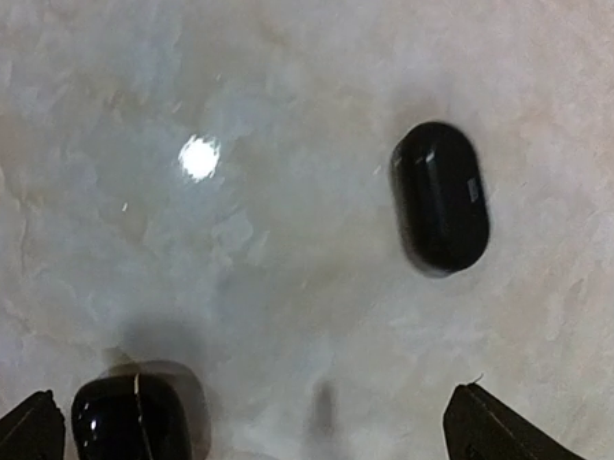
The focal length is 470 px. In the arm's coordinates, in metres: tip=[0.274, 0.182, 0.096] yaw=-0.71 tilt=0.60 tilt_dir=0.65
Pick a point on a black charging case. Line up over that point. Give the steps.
Black charging case: at (437, 180)
Where the gripper would land: (223, 345)
Gap right in the picture ≈ 0.091 m
Gap up in the picture ≈ 0.065 m
Picture right, in the arm's axes = (cos(yaw), sin(yaw)) = (cos(-0.71), sin(-0.71)) = (0.758, -0.652)
Picture up, in the arm's axes = (-sin(yaw), cos(yaw)) = (0.652, 0.758)
Move = gap right * picture right + gap up * picture up = 0.091 * (0.758, -0.652) + 0.065 * (0.652, 0.758) = (0.111, -0.010) m
New position = tip + move = (0.274, 0.182) + (0.111, -0.010) = (0.385, 0.172) m
Distance to move = sqrt(0.111^2 + (-0.010)^2) = 0.111 m
Lined up before moving (within 0.02 m)? 0.111 >= 0.02, so no
